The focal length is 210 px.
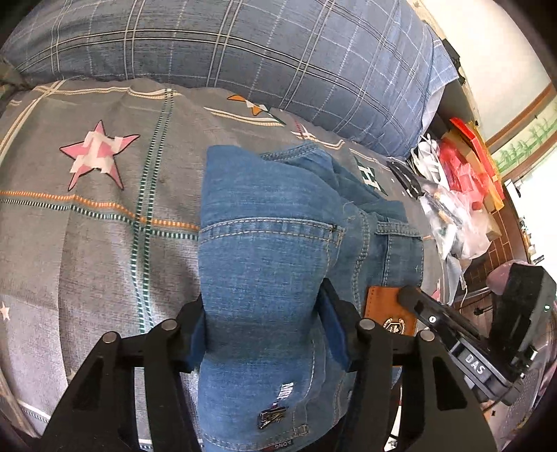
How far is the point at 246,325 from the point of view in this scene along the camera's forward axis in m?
0.089

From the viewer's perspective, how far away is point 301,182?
0.344ft

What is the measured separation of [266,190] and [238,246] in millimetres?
29

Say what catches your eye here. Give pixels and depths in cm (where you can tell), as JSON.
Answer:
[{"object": "large blue plaid pillow", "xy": [244, 52], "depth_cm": 25.4}, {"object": "grey patterned bed sheet", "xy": [104, 243]}, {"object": "pink star", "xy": [97, 153]}]

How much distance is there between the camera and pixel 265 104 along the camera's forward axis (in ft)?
1.162

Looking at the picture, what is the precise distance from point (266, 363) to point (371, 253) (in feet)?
0.364

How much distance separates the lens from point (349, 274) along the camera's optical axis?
0.465 ft

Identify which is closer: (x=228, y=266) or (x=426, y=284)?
(x=228, y=266)

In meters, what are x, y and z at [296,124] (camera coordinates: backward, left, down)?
(-0.340, -0.045, -0.180)

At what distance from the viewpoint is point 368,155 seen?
457 mm

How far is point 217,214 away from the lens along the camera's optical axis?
0.098m

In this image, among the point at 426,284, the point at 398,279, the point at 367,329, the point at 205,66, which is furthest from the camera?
the point at 426,284

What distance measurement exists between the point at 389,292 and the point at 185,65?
392mm

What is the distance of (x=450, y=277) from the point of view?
1.403ft

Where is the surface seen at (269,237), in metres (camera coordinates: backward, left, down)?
(-0.093, 0.000, 0.004)

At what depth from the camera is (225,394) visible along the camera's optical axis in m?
0.079

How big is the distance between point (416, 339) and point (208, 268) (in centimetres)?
9.4
